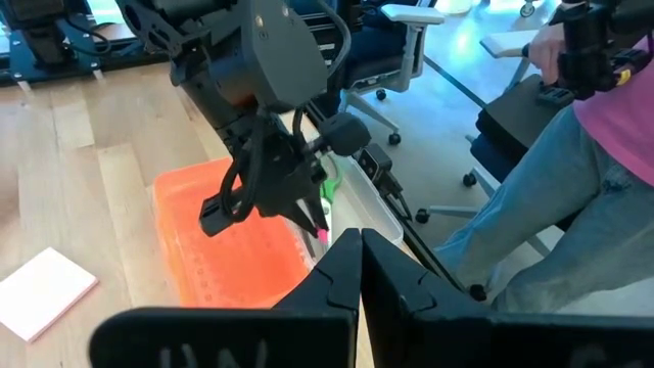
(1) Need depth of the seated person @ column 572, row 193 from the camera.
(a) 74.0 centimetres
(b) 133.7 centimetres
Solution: a
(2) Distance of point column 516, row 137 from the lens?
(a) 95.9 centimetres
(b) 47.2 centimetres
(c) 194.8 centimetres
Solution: a
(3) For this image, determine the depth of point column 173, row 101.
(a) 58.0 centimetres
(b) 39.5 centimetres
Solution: a
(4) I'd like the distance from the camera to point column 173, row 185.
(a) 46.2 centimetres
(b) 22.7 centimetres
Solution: a
